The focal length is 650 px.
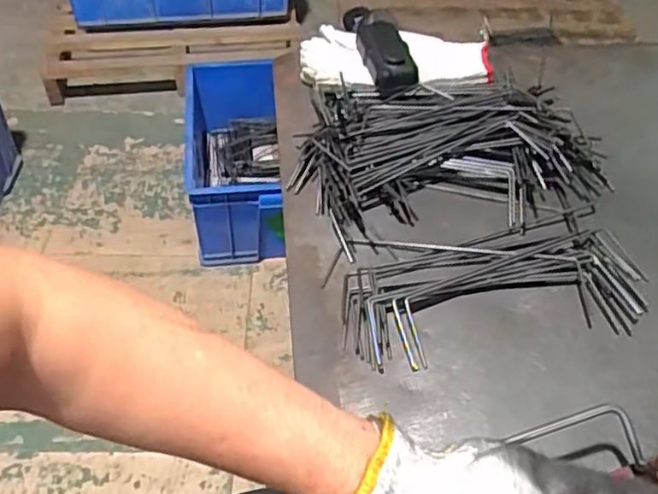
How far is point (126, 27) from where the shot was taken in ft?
6.729

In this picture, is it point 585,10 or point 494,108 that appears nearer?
point 494,108

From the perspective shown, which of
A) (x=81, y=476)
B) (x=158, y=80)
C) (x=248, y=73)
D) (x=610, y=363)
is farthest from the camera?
(x=158, y=80)

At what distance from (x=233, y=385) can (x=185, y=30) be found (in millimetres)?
1936

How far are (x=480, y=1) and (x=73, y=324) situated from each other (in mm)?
2031

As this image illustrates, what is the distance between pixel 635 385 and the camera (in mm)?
468

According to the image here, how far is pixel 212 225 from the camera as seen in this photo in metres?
1.448

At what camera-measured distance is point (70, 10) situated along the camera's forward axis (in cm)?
213.8

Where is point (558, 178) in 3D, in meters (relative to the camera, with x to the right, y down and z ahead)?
(0.213, -0.064, 0.605)

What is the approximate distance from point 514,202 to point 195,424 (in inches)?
15.49

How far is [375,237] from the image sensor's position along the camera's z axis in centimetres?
57.0

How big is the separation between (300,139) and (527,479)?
1.351 feet

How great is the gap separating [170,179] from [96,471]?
2.621 ft

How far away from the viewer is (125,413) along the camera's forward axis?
294 mm

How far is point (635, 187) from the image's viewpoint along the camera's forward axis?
2.034 ft

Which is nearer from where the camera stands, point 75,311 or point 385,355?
point 75,311

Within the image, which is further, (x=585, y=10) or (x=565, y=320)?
(x=585, y=10)

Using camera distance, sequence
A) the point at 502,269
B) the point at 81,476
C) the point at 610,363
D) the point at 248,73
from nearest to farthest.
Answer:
the point at 610,363, the point at 502,269, the point at 81,476, the point at 248,73

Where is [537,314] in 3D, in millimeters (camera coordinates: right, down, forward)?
(164, 53, 514)

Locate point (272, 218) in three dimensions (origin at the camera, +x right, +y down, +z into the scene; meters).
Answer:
(-0.125, -0.063, 1.430)

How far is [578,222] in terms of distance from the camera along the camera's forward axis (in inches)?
23.00

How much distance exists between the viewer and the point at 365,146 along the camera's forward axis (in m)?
0.611
